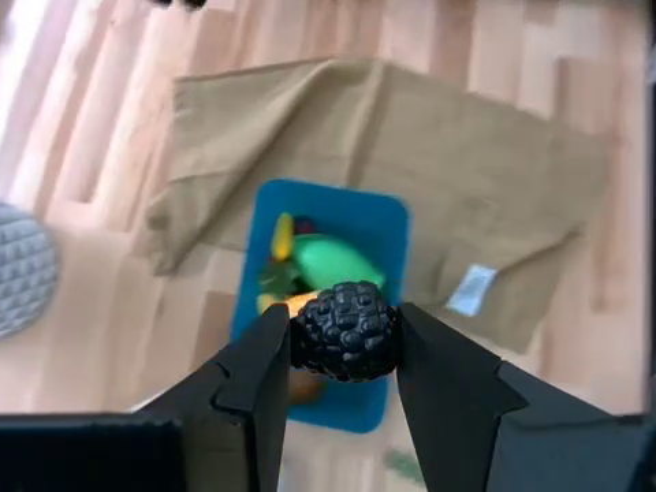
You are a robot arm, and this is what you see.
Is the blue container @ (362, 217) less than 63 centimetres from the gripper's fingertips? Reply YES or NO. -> YES
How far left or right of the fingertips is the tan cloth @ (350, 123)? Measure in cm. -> 3.0 centimetres to the right
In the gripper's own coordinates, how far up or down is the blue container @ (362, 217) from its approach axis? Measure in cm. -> 5.1 centimetres down
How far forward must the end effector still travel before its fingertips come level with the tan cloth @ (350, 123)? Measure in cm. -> ~36.8 centimetres
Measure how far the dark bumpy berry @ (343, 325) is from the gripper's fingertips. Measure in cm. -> ~0.9 centimetres
